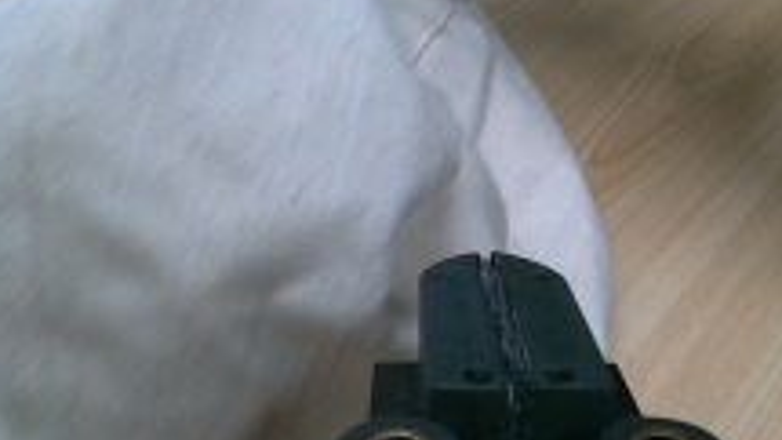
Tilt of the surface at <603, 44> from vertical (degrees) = 90
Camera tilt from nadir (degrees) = 44
